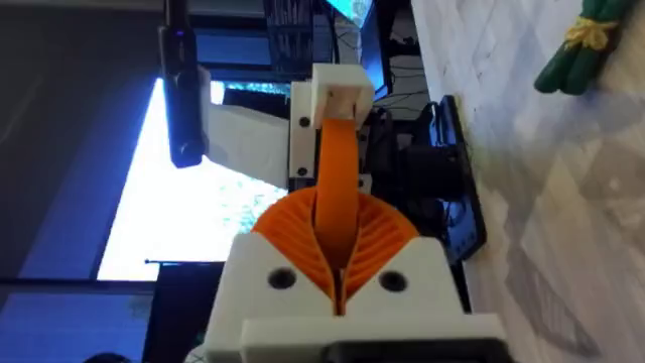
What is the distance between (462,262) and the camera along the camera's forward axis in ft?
1.394

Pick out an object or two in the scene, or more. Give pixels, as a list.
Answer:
- bright blue-white screen [191, 242]
